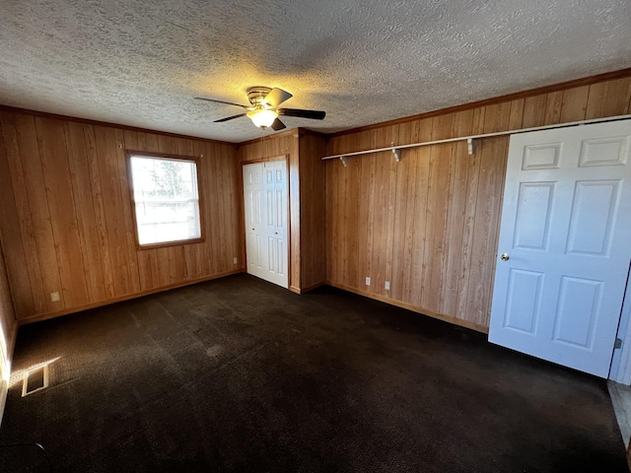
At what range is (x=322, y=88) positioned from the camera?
230 centimetres

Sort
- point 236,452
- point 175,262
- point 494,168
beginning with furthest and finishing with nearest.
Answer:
point 175,262
point 494,168
point 236,452

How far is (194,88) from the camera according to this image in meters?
2.29

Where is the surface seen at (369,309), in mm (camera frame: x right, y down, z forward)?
(707, 967, 3512)

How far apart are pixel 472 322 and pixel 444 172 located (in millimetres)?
1711

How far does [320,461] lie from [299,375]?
29.5 inches

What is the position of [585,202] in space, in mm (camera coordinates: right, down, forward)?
(2191, -276, 2168)

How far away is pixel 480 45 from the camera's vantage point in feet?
5.48

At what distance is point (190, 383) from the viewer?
7.11 ft

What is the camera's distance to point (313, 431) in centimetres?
174

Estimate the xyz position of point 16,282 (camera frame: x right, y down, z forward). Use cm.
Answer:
(-338, 52, 302)

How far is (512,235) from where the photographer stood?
254cm

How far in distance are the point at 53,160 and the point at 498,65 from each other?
4.56 metres

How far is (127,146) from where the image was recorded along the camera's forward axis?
143 inches

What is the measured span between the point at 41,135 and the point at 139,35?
2.57 meters

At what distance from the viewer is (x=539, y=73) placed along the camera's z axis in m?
2.05

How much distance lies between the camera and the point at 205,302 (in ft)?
12.3

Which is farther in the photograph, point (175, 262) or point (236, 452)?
point (175, 262)

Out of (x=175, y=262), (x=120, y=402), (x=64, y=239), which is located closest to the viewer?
(x=120, y=402)

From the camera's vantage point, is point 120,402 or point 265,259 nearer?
point 120,402

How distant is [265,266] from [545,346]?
3.76m

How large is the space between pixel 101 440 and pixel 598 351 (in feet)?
12.2

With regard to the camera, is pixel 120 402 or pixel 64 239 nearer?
pixel 120 402
